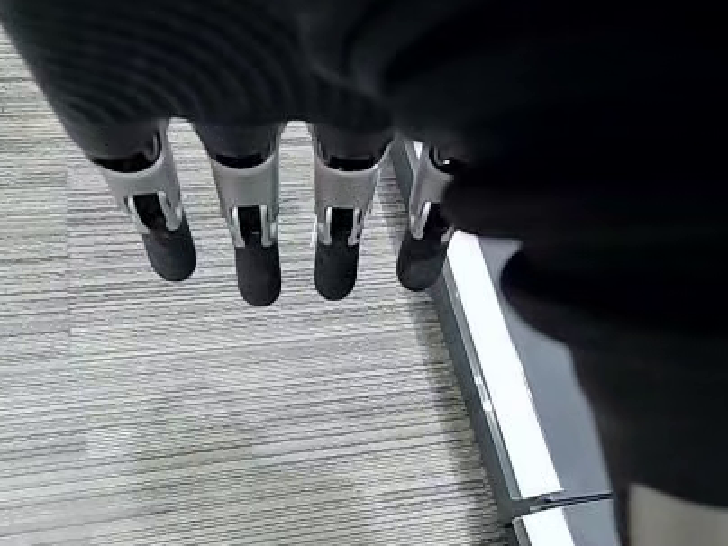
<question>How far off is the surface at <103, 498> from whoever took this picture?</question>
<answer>About 466 millimeters.</answer>
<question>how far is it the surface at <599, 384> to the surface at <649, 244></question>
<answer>About 18 millimeters.</answer>
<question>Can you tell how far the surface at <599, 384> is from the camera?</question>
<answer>About 71 millimeters.</answer>
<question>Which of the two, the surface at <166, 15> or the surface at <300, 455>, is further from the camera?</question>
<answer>The surface at <300, 455>.</answer>
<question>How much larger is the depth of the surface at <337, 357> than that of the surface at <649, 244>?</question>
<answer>About 519 millimeters.</answer>
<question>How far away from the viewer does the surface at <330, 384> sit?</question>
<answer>About 565 millimeters.</answer>
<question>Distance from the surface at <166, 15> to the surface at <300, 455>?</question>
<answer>About 498 millimeters.</answer>
